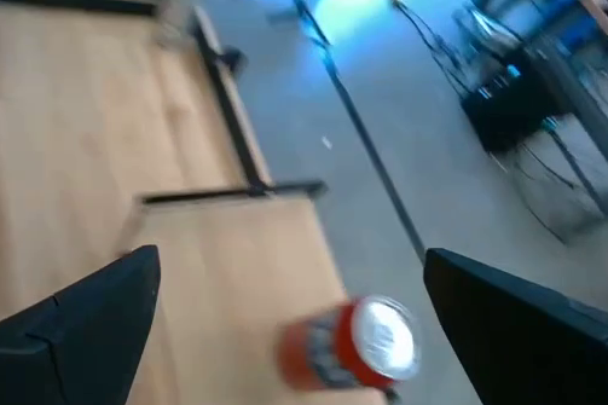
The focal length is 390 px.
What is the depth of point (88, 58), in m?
0.59
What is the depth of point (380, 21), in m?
2.80
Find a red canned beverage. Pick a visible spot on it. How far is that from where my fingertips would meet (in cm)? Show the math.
Where the fingertips would meet: pixel (303, 261), depth ≈ 10.9 cm
Red canned beverage: pixel (349, 347), depth ≈ 26.2 cm
Ahead = object depth − fingertip depth = 26.2 − 10.9 = 15.3 cm
Right of the fingertips ≈ 4.6 cm
Down from the fingertips ≈ 8.4 cm
Distance = √(ahead² + right² + down²) = √(15.3² + 4.6² + 8.4²) = 18.1 cm
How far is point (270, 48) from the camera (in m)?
2.14
